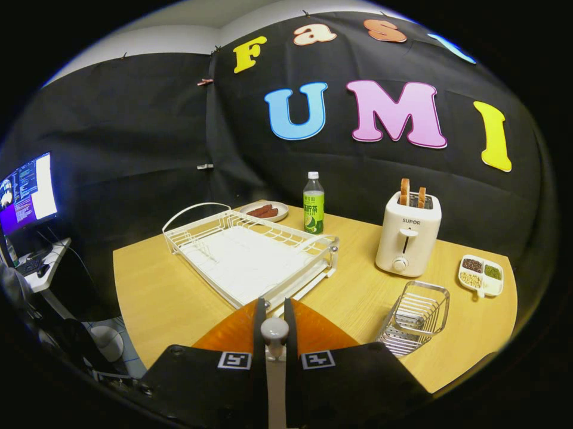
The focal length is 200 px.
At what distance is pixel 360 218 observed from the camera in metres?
0.753

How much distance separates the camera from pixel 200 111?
93.4cm

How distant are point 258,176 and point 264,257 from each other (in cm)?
65.8

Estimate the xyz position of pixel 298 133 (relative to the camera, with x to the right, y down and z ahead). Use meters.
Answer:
(0.056, -0.403, 0.776)

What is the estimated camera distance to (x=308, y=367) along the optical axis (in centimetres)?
5.2

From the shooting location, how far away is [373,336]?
8.85 inches

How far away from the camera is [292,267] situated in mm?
417

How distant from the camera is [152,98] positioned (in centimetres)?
67.9

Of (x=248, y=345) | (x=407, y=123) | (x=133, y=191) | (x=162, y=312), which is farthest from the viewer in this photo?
(x=133, y=191)

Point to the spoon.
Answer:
(274, 331)

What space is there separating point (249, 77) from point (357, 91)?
605mm

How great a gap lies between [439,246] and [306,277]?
41.5 centimetres

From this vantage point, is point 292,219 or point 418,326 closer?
point 418,326

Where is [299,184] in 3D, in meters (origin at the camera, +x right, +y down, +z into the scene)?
(0.061, -0.156, 0.872)

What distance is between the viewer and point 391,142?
57.5 centimetres

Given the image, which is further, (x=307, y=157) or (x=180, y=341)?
(x=307, y=157)

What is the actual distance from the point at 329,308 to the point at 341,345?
0.891ft

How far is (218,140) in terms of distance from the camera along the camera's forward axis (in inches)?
40.62
